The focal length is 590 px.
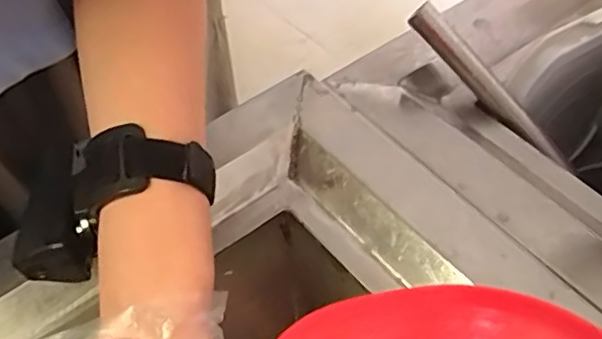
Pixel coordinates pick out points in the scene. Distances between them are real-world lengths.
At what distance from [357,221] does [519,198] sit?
106 mm

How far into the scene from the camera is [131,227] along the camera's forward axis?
0.27 metres

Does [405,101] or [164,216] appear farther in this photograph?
[405,101]

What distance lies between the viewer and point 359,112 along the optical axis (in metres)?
0.43

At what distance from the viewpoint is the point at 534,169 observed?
419mm

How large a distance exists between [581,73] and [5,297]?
0.53 m

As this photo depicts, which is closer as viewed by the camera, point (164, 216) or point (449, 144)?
point (164, 216)

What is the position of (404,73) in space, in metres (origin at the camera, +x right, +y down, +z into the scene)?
(0.084, -0.075, 0.478)

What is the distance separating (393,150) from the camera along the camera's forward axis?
40.8 centimetres

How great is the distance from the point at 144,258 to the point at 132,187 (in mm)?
34

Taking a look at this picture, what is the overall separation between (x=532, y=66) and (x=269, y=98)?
20.1 cm

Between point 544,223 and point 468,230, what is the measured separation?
52 mm

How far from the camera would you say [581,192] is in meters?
0.40

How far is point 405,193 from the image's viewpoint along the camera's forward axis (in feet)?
1.25

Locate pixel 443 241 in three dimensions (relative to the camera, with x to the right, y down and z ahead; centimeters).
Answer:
(8.9, 4.5, 35.5)

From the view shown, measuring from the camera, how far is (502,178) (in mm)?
391

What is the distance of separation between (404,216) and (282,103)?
4.96 inches

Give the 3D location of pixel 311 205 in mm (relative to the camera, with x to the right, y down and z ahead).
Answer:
(9, 25, 396)

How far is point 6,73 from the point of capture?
15.89 inches

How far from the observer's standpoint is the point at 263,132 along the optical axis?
417 millimetres
